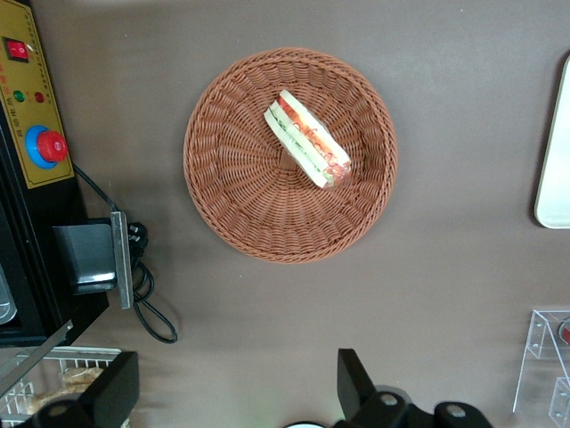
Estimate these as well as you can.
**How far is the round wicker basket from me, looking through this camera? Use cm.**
52.2

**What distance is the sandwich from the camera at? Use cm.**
42.3

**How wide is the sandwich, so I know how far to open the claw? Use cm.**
5.3

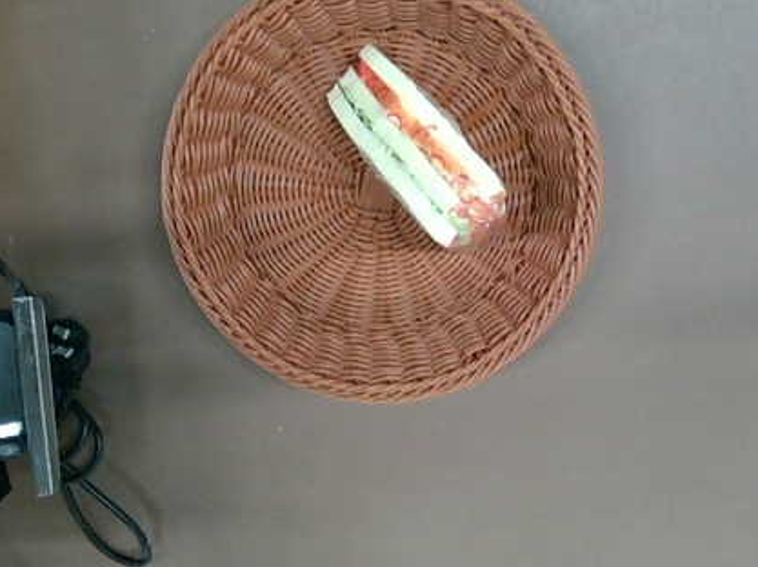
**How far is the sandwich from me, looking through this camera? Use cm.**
42.0

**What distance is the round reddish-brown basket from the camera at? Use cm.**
52.0

